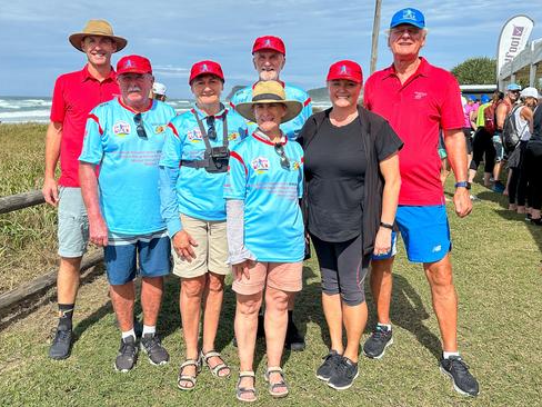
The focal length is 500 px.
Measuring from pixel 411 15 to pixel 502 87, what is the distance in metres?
16.4

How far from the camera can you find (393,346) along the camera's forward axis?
386 centimetres

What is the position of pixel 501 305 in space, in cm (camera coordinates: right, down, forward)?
(209, 92, 470)

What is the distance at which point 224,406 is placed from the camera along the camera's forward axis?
3019 mm

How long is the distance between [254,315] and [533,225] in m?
6.07

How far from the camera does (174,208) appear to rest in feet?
9.97

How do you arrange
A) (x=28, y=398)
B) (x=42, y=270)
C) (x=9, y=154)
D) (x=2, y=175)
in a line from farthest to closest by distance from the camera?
(x=9, y=154) → (x=2, y=175) → (x=42, y=270) → (x=28, y=398)

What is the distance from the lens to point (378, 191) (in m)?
3.07

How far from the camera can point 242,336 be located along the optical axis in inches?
123

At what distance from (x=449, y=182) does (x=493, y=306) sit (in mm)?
7664

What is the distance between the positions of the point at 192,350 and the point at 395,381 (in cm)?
135

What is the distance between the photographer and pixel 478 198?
9.86 metres

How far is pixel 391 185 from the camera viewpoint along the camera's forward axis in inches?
120

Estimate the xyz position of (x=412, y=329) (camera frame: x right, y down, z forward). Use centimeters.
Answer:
(115, 103, 417)

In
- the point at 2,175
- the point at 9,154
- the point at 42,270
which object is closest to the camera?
the point at 42,270

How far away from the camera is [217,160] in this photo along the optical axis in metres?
3.02

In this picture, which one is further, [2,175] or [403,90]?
[2,175]

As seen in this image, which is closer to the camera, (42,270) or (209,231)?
(209,231)

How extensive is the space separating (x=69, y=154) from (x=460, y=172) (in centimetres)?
261

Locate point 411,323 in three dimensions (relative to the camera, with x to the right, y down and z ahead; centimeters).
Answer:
(118, 100, 431)

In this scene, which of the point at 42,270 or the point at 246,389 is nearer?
the point at 246,389

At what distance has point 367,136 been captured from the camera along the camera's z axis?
2966 millimetres

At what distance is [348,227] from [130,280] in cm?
152
